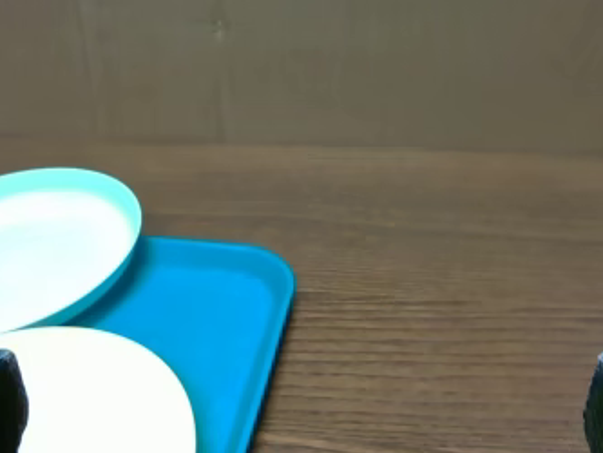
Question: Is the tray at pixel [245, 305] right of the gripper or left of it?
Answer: Left

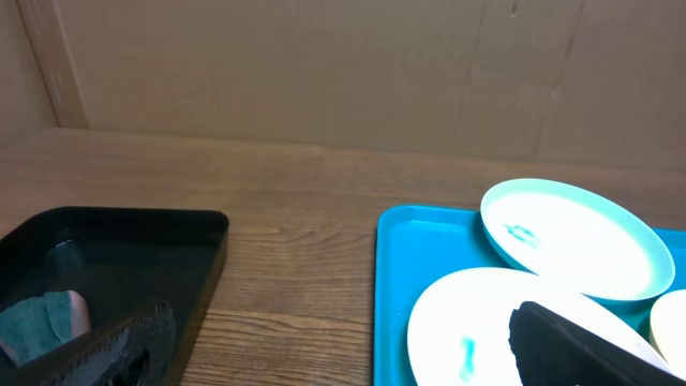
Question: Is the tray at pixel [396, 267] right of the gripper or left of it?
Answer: Right

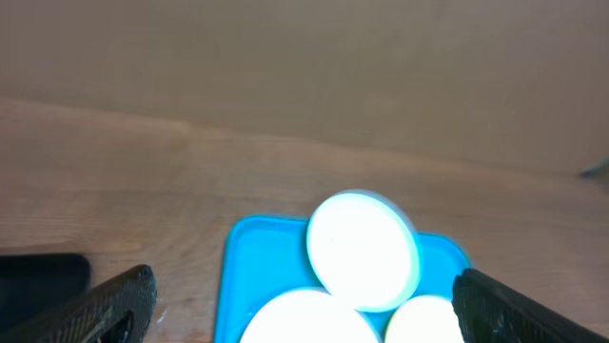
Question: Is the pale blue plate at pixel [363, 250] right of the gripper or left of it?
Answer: Right

